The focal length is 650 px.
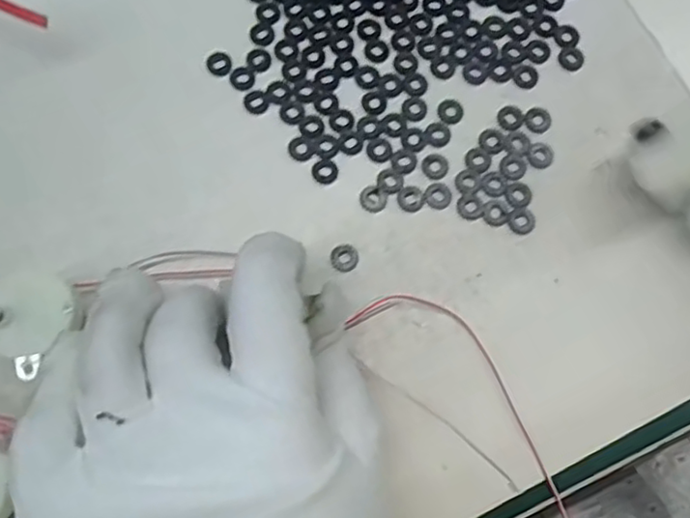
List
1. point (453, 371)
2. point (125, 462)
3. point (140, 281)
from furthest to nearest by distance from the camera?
point (453, 371) > point (140, 281) > point (125, 462)

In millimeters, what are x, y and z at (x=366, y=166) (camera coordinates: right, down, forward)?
(9, -37, 264)

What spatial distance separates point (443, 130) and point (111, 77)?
0.140m

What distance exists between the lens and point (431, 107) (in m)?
0.270

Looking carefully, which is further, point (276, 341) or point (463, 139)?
point (463, 139)

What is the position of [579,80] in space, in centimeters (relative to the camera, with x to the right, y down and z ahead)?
(9.8, -7.4, 27.2)

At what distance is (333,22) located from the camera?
27.8 cm

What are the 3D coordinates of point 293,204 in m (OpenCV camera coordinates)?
(-0.020, -0.022, 0.259)

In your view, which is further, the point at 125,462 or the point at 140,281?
the point at 140,281

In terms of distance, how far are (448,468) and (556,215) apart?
10.6 cm

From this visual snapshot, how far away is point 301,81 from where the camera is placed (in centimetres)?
27.2

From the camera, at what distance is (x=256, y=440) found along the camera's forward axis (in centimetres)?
18.2

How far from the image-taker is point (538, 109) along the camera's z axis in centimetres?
26.8

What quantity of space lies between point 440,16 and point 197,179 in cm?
12.3

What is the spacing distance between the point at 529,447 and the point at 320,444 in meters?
0.090

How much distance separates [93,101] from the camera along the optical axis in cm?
27.0

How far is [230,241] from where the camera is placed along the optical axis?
25.2 centimetres

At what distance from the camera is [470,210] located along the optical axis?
10.24 inches

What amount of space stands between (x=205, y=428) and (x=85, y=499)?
3.8 centimetres

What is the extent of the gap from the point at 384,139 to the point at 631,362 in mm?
129

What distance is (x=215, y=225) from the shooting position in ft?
0.832

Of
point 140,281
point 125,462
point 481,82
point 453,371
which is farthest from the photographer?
point 481,82
